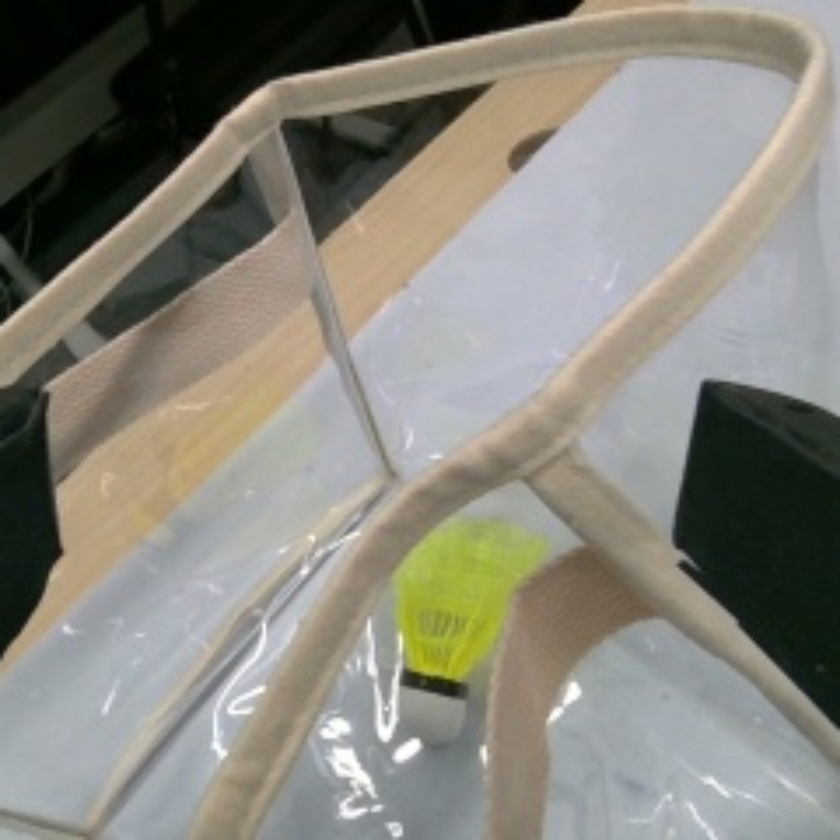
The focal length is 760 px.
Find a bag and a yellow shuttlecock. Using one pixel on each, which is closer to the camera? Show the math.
Bag: at (267, 463), depth ≈ 38.3 cm
Yellow shuttlecock: at (470, 561), depth ≈ 29.4 cm
Comparison: 29.4 < 38.3
Closer: yellow shuttlecock
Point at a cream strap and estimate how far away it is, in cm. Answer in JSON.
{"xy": [761, 40], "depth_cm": 14.9}
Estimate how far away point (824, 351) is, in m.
0.32
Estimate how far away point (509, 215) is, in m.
0.43
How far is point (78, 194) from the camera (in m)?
1.83
